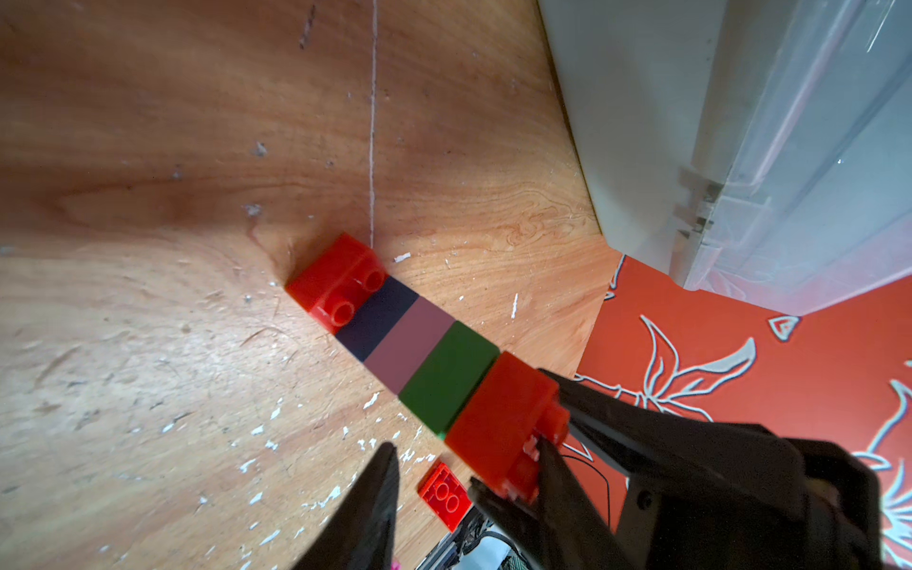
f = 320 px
<question>With depth held fixed, what translation aligns the gripper with the top red brick near (498, 419)? A rough figure will do.</question>
<answer>Right: 1 cm and up: 1 cm</answer>
<question>What's the depth to the top red brick near (498, 419)? A rough figure will do.</question>
<answer>9 cm</answer>
